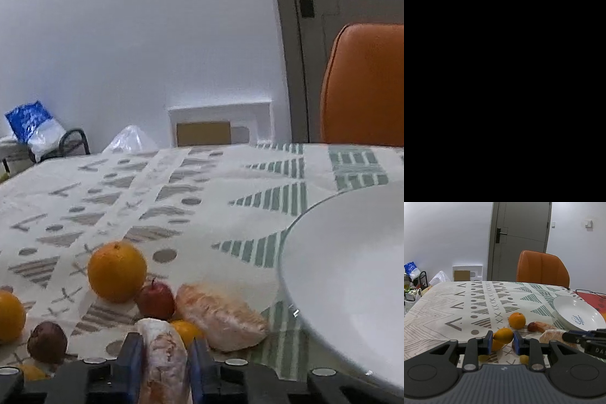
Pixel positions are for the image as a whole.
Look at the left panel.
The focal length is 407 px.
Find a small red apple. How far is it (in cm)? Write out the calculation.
Location: (157, 300)
Endpoints: (135, 297), (175, 301)
Size in pixels = sqrt((175 - 135)**2 + (301 - 297)**2) = 40 px
Actual size ~ 2.6 cm
Distance = focal length * actual size / size in pixels = 407 * 2.6 / 40 = 26.5 cm
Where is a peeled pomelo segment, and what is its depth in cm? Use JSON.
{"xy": [161, 384], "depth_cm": 11.8}
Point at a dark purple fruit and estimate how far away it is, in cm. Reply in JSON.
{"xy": [46, 343], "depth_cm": 22.4}
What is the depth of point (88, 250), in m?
0.327
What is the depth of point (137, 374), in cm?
10.6
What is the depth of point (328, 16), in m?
1.312
